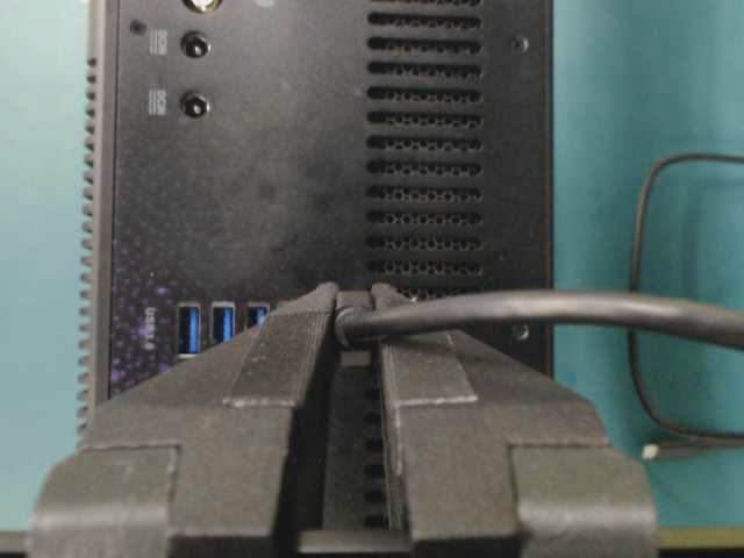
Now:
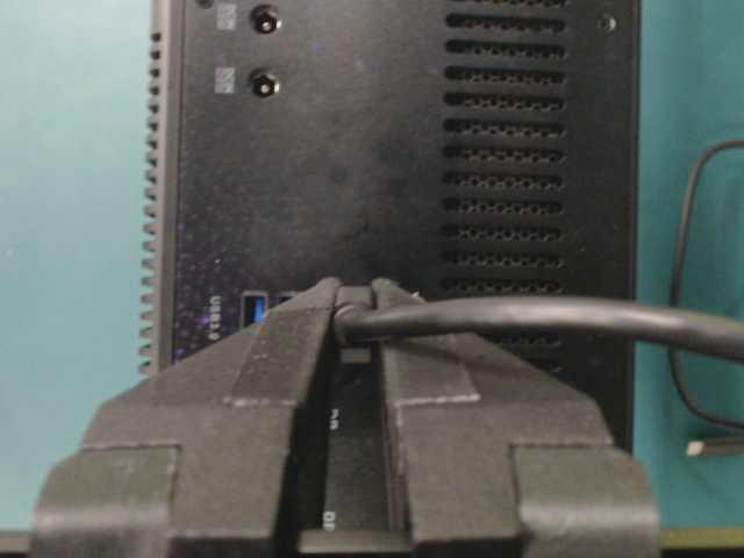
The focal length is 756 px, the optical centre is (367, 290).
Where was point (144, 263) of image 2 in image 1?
[82, 277]
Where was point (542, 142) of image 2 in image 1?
[461, 157]
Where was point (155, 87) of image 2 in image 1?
[91, 110]
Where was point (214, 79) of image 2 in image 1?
[147, 101]
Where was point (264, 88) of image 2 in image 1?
[196, 109]
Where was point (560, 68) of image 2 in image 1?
[477, 86]
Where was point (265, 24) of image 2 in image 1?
[196, 49]
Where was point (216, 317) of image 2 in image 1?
[151, 328]
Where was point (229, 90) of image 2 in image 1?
[162, 111]
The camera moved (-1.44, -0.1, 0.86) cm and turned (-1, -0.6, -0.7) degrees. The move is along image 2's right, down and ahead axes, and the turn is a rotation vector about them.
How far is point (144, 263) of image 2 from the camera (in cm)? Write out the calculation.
In image 1: (82, 277)
Lens distortion: small
Corrected for the turn = (82, 277) rotated by (1, 0.6, 0.7) degrees = (91, 260)
Shift in x = 91 - 144 = -53 px
Pixels from centre = 91 - 367 = -276 px
Depth = (focal length * move right - pixels from centre * move ahead) / shift = (756 * (-1.44) - (-276) * 0.86) / (-53) = (-1088.64 - (-237.36)) / (-53) = -851.28 / (-53) = 16.1 cm
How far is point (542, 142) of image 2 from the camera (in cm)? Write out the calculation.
In image 1: (461, 157)
Lens distortion: small
Corrected for the turn = (461, 157) rotated by (1, 0.6, 0.7) degrees = (471, 144)
Shift in x = 471 - 542 = -71 px
Pixels from centre = 471 - 367 = 104 px
Depth = (focal length * move right - pixels from centre * move ahead) / shift = (756 * (-1.44) - 104 * 0.86) / (-71) = (-1088.64 - 89.44) / (-71) = -1178.08 / (-71) = 16.6 cm
